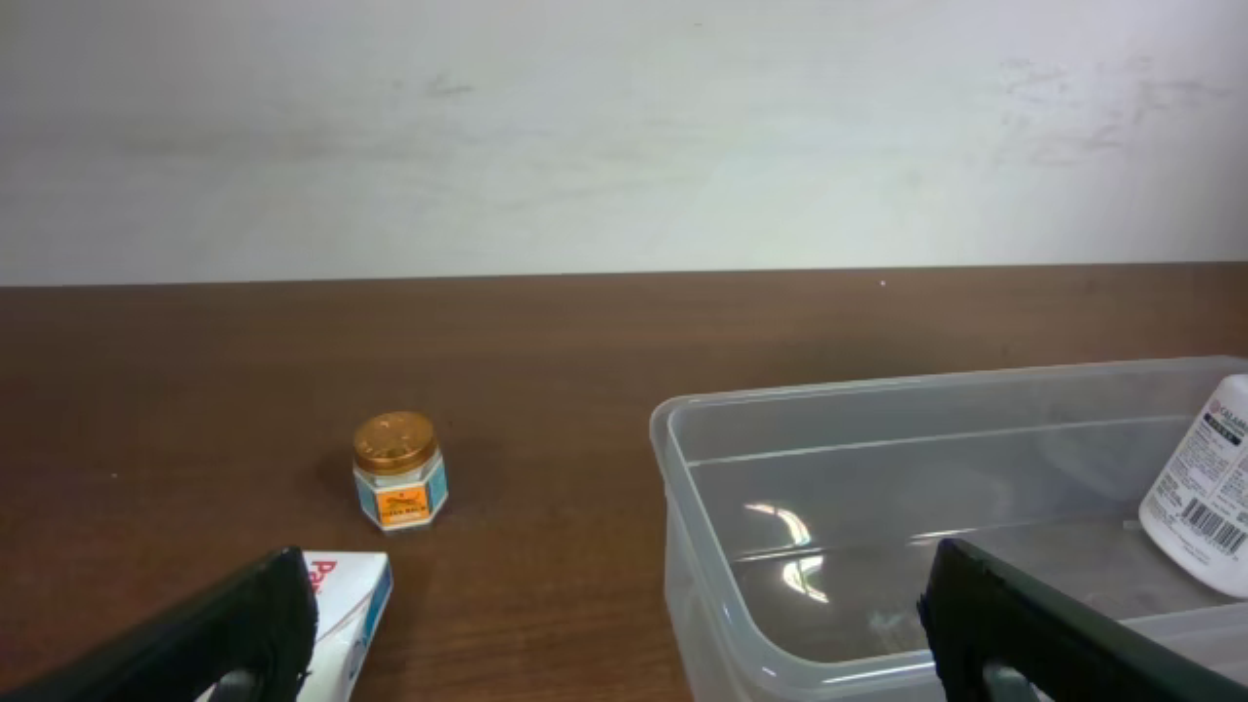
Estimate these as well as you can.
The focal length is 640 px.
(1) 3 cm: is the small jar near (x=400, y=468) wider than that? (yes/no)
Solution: yes
